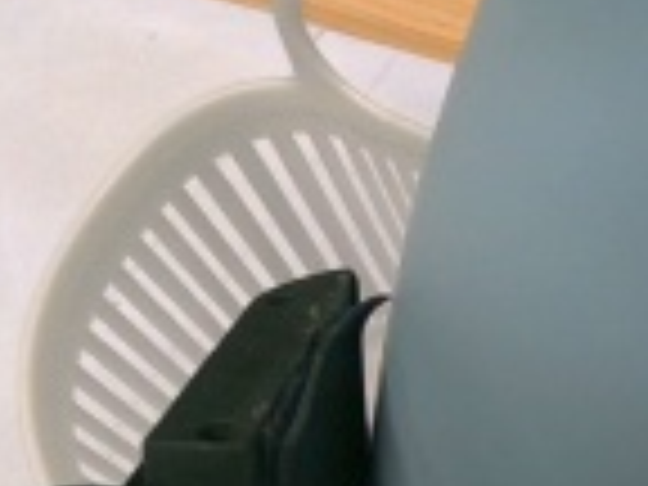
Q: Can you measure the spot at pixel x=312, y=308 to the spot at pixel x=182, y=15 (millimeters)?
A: ~295 millimeters
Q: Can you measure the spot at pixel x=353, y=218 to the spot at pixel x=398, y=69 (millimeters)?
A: ~120 millimeters
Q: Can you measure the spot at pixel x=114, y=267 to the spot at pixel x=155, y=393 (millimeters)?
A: ~29 millimeters
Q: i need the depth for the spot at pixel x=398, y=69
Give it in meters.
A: ~0.326 meters
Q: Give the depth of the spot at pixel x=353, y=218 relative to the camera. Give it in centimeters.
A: ~22.0 centimeters
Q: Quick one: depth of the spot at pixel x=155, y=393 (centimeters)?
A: ~21.0 centimeters
